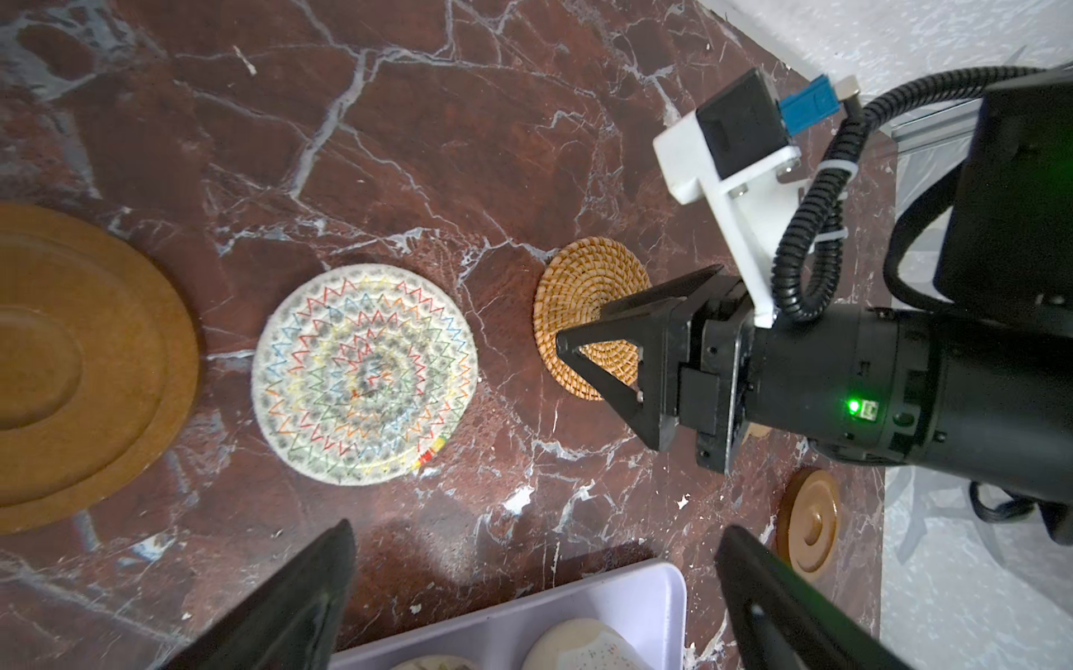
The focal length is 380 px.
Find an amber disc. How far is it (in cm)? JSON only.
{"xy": [98, 343], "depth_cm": 14.4}
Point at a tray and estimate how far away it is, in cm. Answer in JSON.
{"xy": [635, 596], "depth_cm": 28.7}
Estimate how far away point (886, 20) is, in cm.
38.5
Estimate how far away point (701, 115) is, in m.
0.156
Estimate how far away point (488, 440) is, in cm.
23.1
